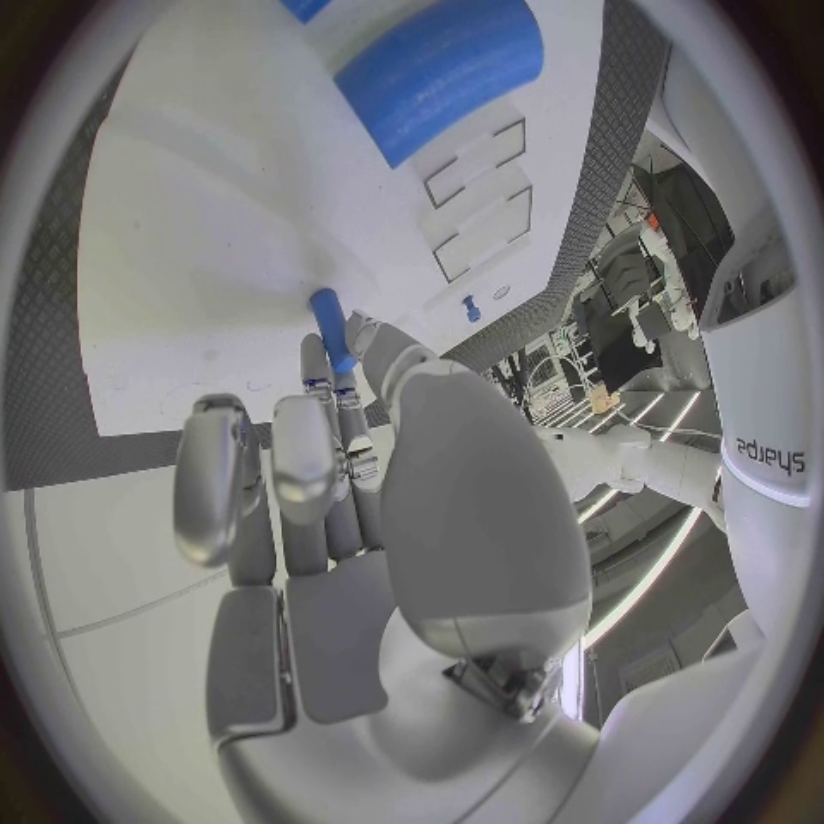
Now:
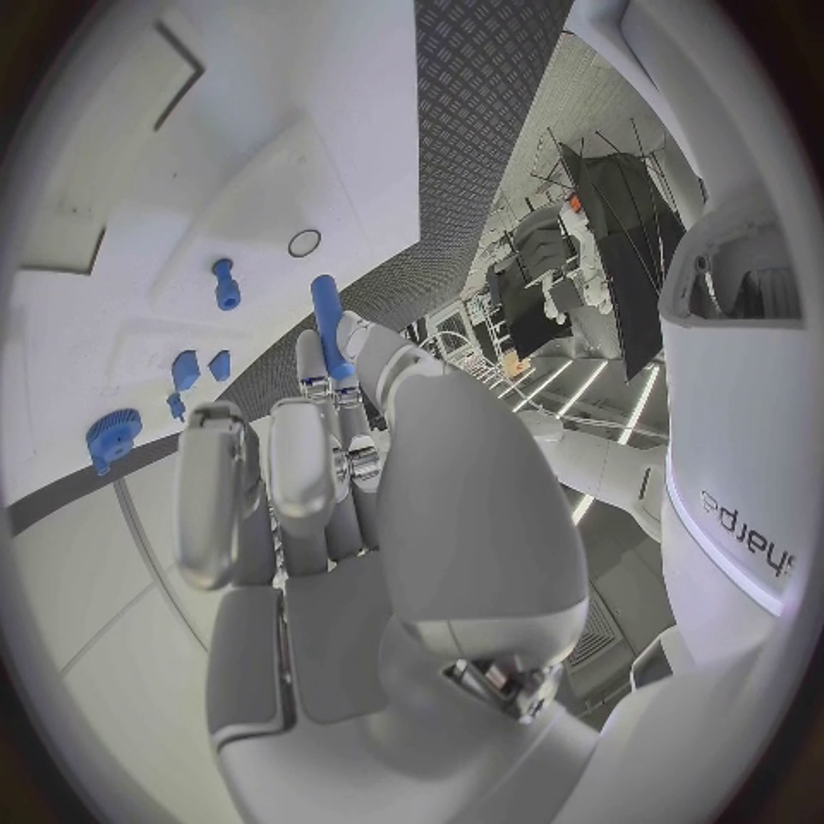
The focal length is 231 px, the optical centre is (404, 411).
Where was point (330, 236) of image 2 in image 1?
[510, 285]
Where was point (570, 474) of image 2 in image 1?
[657, 479]
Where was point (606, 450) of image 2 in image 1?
[685, 454]
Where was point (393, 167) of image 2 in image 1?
[548, 250]
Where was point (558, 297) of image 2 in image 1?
[646, 324]
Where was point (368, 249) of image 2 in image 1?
[521, 293]
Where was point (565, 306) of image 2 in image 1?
[653, 333]
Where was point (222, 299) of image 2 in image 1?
[472, 312]
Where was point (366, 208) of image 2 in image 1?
[530, 271]
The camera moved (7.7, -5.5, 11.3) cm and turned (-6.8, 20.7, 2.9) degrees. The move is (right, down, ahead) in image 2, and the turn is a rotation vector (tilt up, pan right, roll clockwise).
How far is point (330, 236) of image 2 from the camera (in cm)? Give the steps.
In image 1: (510, 285)
Lens distortion: too large to triangulate
Estimated depth: about 13.3 cm
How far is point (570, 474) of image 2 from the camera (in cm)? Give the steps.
In image 1: (657, 479)
Lens distortion: too large to triangulate
Estimated depth: about 36.9 cm
